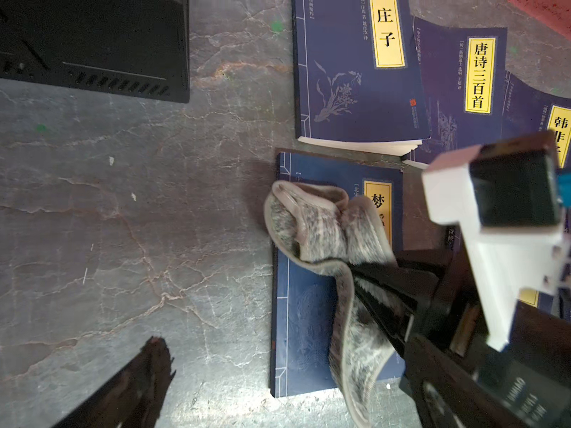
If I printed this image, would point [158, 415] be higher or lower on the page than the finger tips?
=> lower
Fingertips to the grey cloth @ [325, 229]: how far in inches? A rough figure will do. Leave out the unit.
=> 4
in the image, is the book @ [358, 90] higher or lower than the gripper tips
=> higher
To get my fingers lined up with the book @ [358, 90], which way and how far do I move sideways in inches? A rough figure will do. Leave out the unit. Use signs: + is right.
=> 3
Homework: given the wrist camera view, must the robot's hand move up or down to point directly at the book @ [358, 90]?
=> up
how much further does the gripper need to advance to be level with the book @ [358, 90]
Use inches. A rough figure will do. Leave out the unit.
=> 8
